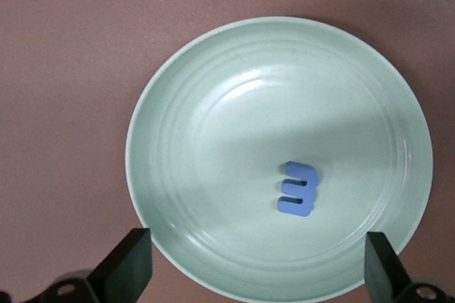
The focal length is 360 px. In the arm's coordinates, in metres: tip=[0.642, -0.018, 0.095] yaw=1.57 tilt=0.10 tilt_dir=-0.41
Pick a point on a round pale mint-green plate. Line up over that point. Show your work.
Round pale mint-green plate: at (265, 93)
Going straight down, the gripper lands at: (273, 174)
Error right in the picture: about -0.004 m
Error up in the picture: about 0.059 m
Picture right, in the arm's axes = (cos(yaw), sin(yaw)) = (cos(1.57), sin(1.57)) = (0.001, 1.000)
Picture up, in the arm's axes = (-sin(yaw), cos(yaw)) = (-1.000, 0.001)
Move = error right * picture right + error up * picture up = -0.004 * (0.001, 1.000) + 0.059 * (-1.000, 0.001) = (-0.059, -0.004) m
Target = tip + move = (0.642, -0.018) + (-0.059, -0.004) = (0.583, -0.022) m
Length of the move = sqrt((-0.059)^2 + (-0.004)^2) = 0.059 m
Lined up before the move (within 0.02 m)? 0.059 >= 0.02, so no
